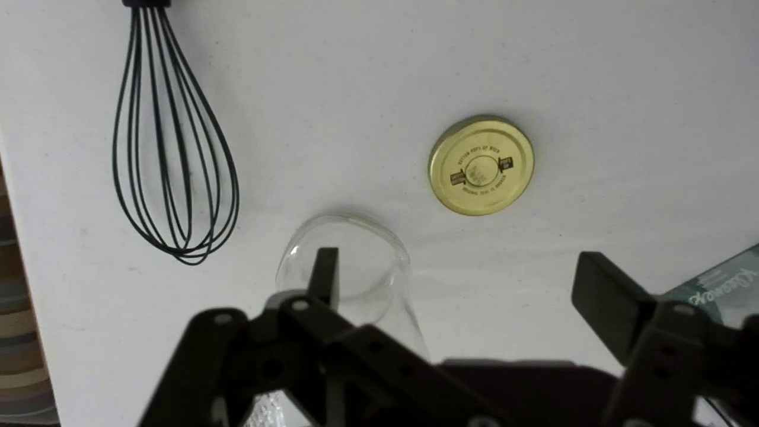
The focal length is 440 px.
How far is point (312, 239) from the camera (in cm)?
29.8
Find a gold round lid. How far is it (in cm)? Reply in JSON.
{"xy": [481, 159], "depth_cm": 27.5}
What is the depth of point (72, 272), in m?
0.305
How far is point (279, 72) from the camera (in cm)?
25.0
